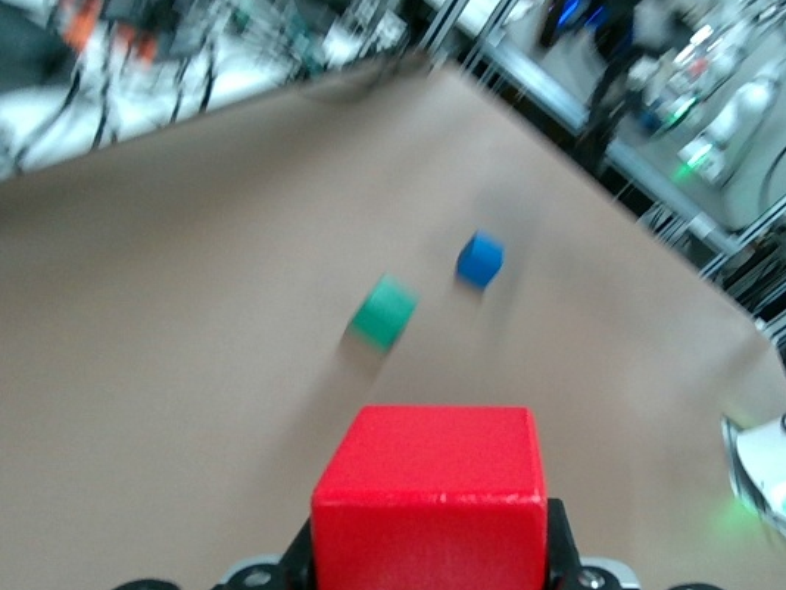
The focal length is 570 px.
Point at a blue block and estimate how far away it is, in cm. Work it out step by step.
Pixel: (482, 255)
Edges: (467, 280), (494, 239)
Size in the image = sqrt((494 - 467)^2 + (280 - 239)^2) = 49 px
Actual size ≈ 7.0 cm
Distance from the camera = focal length * actual size / size in the image = 570 * 7.0 / 49 = 81.4 cm
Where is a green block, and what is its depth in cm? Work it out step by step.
Pixel: (384, 314)
Edges: (368, 338), (403, 287)
Size in the image = sqrt((403 - 368)^2 + (338 - 287)^2) = 62 px
Actual size ≈ 6.9 cm
Distance from the camera = focal length * actual size / size in the image = 570 * 6.9 / 62 = 63.4 cm
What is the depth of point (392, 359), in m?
0.64
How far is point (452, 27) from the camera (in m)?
1.41
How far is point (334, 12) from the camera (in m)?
1.19
